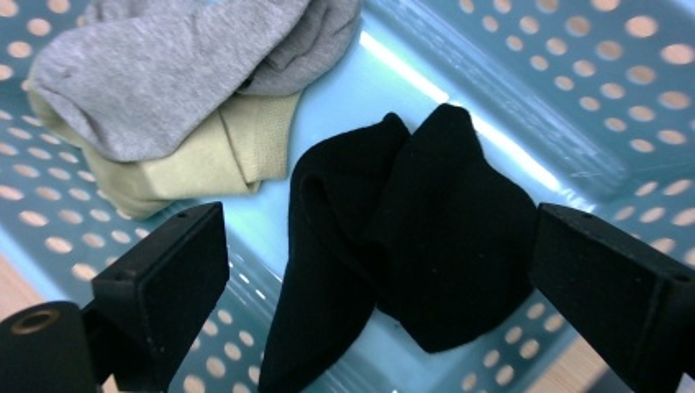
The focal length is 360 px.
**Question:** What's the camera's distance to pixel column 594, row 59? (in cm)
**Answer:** 14.4 centimetres

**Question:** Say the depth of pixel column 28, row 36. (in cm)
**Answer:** 17.5 centimetres

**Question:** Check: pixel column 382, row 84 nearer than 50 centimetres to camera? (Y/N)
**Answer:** Y

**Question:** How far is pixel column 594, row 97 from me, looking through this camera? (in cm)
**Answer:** 15.9 centimetres

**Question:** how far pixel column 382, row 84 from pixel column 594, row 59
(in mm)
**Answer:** 96 millimetres

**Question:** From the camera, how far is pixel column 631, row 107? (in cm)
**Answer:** 14.8 centimetres

